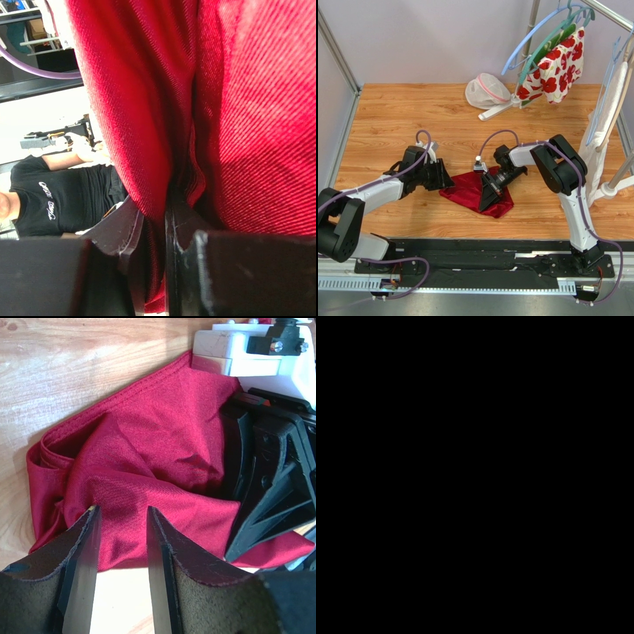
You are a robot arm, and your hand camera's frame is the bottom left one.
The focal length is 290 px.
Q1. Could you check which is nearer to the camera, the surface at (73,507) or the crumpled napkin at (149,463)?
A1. the surface at (73,507)

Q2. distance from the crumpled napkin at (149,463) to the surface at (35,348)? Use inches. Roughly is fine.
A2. about 4 in

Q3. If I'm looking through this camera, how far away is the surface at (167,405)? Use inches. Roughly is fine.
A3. about 7 in

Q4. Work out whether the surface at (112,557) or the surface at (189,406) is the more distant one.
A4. the surface at (189,406)

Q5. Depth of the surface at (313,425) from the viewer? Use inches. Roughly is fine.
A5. about 7 in

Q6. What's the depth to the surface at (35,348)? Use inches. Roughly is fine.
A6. about 5 in

